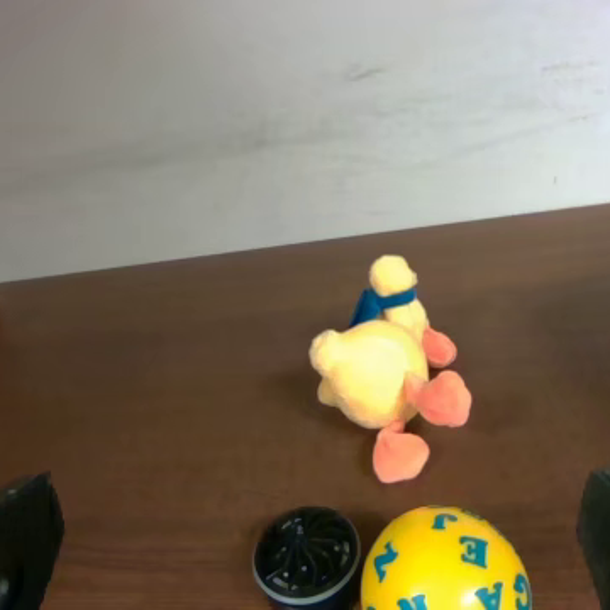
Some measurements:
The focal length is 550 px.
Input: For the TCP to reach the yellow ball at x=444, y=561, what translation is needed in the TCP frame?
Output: You'd move 47 mm to the right, 108 mm down and 74 mm forward.
